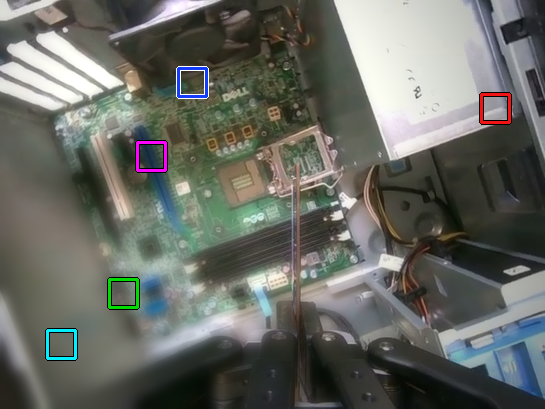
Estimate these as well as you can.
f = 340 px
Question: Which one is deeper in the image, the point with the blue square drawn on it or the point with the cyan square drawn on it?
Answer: point with the blue square drawn on it

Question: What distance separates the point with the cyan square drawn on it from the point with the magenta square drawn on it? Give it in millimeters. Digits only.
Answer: 177

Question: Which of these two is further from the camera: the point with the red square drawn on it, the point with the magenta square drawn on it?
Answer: point with the magenta square drawn on it

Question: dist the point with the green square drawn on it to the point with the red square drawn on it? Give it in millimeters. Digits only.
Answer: 346

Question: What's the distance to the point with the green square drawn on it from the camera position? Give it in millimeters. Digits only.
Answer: 337

